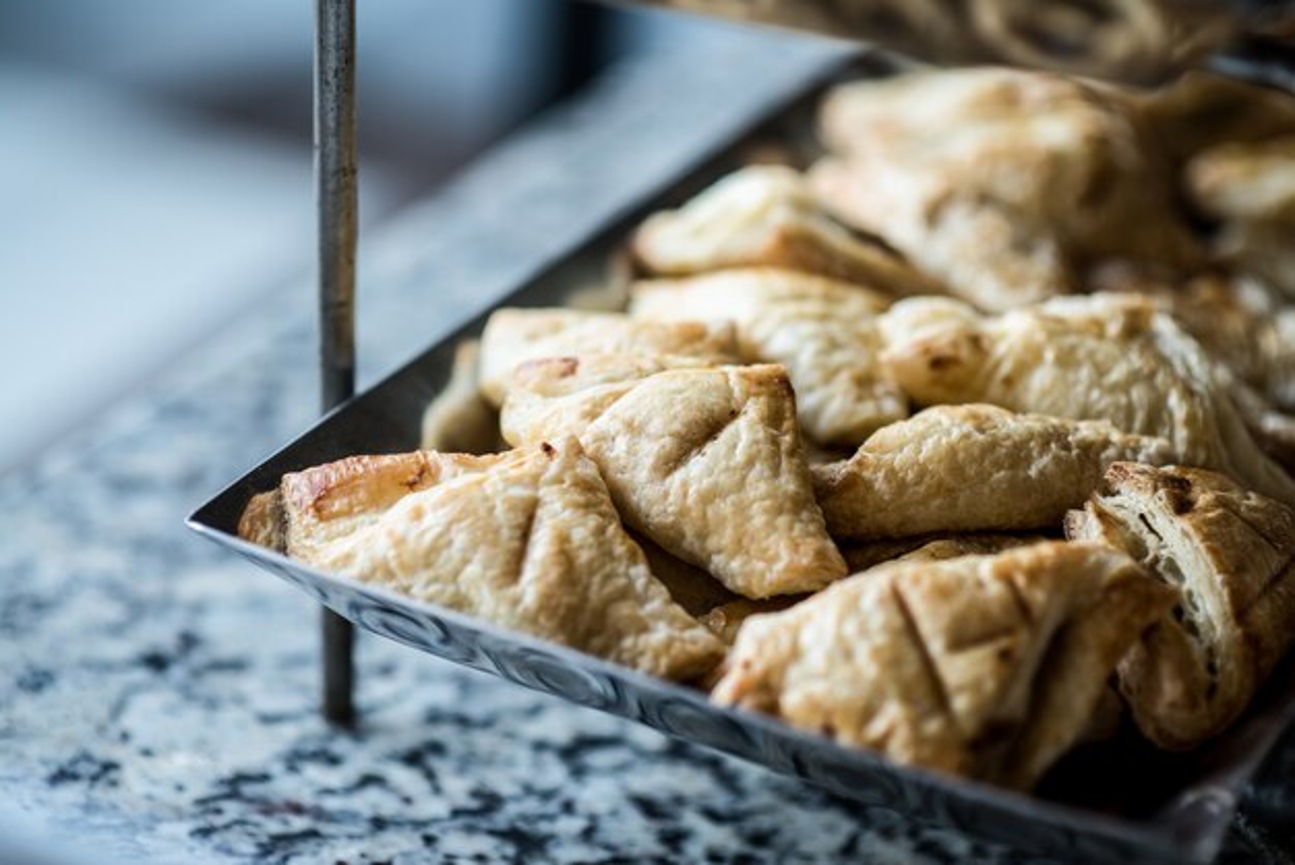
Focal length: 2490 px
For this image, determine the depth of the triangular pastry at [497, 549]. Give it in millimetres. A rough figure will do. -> 504 mm.
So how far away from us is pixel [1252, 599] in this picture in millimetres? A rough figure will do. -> 513 mm.
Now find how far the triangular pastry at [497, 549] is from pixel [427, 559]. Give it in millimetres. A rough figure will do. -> 14 mm.
